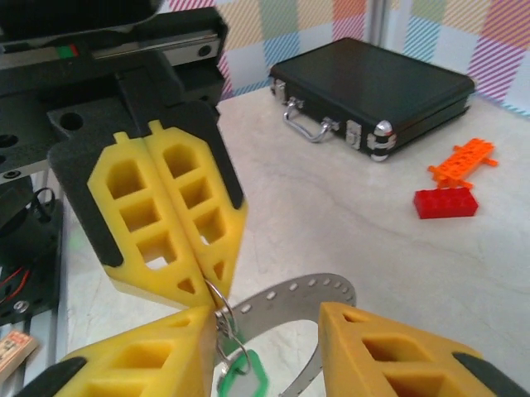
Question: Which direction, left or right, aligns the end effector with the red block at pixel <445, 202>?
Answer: right

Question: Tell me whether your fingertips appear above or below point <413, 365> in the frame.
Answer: above

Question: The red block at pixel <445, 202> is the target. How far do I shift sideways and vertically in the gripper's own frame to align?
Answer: 21.8 cm to the right; 10.1 cm down

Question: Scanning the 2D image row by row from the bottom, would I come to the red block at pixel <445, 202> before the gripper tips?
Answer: no

